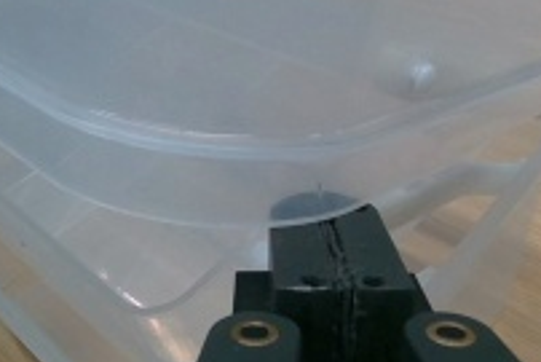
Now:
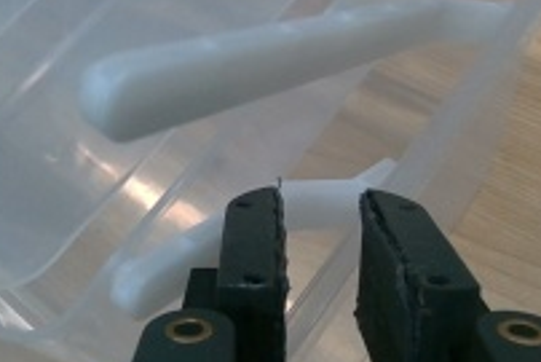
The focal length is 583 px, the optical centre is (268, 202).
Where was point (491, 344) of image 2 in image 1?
on the gripper
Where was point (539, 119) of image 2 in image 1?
out of view
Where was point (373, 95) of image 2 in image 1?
[411, 227]
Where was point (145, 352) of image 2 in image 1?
on the gripper
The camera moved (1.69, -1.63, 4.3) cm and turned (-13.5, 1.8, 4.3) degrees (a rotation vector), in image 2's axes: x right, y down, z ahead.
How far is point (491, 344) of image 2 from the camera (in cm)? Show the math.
Same point in image 1: it moves with the camera, so can't triangulate
Estimated depth ≈ 6.9 cm
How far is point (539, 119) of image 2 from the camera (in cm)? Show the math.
Same point in image 1: out of view, so can't triangulate
Estimated depth ≈ 23.3 cm
